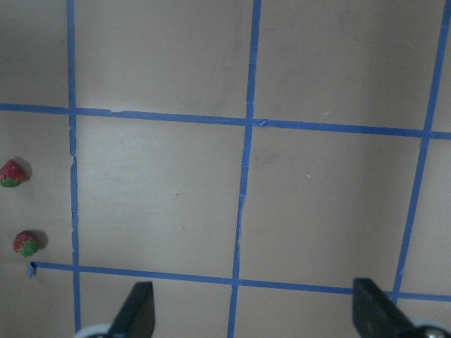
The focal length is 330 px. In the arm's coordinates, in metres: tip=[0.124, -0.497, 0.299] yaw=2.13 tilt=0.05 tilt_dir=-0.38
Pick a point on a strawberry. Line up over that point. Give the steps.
Strawberry: at (11, 172)
Where the gripper would land: (246, 182)
Offset right in the picture: about -0.323 m
Offset up in the picture: about 0.021 m
Picture right, in the arm's axes = (cos(yaw), sin(yaw)) = (cos(2.13), sin(2.13)) = (-0.531, 0.848)
Picture up, in the arm's axes = (-sin(yaw), cos(yaw)) = (-0.848, -0.531)
Move = offset right * picture right + offset up * picture up = -0.323 * (-0.531, 0.848) + 0.021 * (-0.848, -0.531) = (0.154, -0.285) m
New position = tip + move = (0.124, -0.497) + (0.154, -0.285) = (0.278, -0.782) m
Length of the move = sqrt(0.154^2 + (-0.285)^2) = 0.324 m
Lined up before the move (within 0.02 m)? 0.324 >= 0.02, so no
